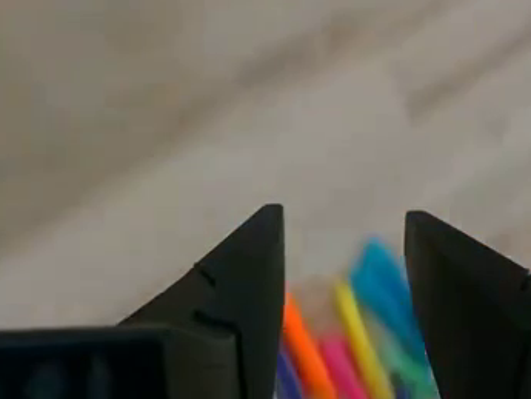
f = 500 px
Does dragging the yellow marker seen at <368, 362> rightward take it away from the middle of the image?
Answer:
yes
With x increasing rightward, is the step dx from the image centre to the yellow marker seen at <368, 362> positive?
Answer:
yes
